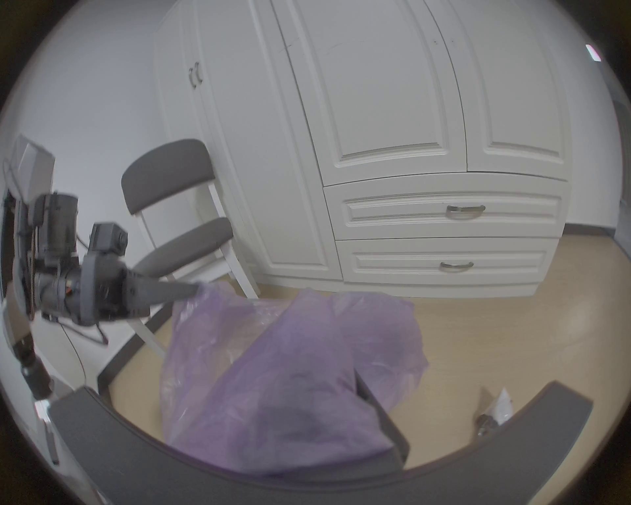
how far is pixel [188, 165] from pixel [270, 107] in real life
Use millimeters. roughly 381 millimeters
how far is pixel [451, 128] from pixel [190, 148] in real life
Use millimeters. roughly 841 millimeters
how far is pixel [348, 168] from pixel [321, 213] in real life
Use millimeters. roughly 171 millimeters
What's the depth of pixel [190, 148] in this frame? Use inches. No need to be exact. roughly 20 inches
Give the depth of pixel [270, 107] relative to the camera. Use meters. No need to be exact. roughly 0.41 meters
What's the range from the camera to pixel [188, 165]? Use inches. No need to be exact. roughly 20 inches
